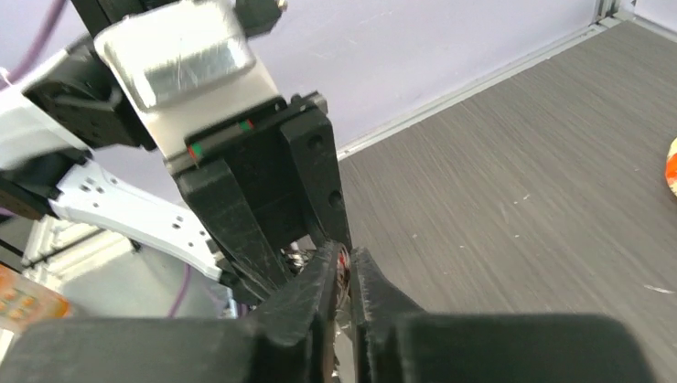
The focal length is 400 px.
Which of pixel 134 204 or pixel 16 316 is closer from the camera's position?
pixel 134 204

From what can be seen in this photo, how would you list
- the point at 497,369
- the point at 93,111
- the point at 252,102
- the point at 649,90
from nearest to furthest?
the point at 497,369 → the point at 252,102 → the point at 93,111 → the point at 649,90

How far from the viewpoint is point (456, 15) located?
704 millimetres

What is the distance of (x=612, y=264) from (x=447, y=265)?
192 millimetres

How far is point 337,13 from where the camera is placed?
0.641 metres

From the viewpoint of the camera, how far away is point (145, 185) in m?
0.742

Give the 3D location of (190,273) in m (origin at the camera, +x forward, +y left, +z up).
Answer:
(0.669, 0.249, -0.140)

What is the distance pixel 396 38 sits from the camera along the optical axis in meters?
0.700

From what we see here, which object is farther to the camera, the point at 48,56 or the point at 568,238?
the point at 48,56

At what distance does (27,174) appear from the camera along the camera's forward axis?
1.350ft

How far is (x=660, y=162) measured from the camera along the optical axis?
1.679ft

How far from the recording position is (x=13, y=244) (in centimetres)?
157.3

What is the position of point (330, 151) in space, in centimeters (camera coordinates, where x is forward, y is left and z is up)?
(18.7, 0.3, 1.9)

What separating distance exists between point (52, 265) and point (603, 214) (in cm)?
98.5

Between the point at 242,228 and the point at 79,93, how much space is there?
150 mm

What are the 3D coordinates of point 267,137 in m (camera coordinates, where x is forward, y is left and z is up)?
(0.180, 0.032, 0.024)

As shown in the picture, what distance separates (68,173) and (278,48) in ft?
1.176

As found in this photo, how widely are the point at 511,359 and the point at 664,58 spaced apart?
2.657 ft

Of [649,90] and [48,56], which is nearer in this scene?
[48,56]

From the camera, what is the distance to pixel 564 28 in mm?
791

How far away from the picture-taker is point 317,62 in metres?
0.686

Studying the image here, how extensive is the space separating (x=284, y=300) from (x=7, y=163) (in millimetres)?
421

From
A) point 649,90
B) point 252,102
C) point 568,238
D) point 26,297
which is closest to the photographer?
point 252,102
